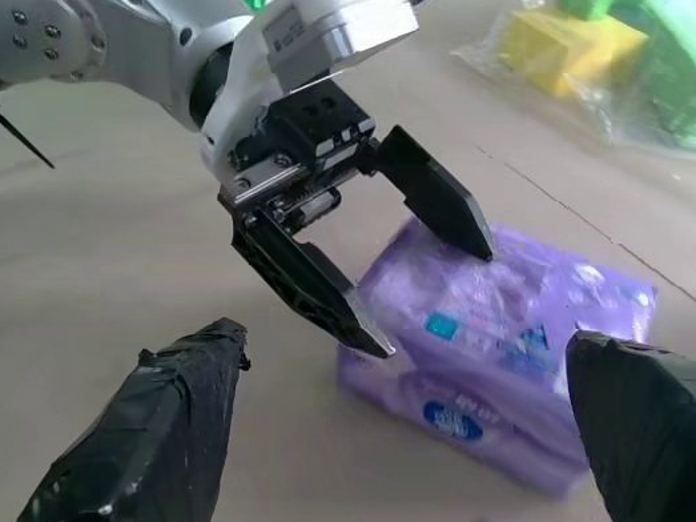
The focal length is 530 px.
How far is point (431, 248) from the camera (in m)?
0.239
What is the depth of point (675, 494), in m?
0.067
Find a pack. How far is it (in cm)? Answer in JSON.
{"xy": [528, 349], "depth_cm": 20.5}
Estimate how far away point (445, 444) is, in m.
0.231
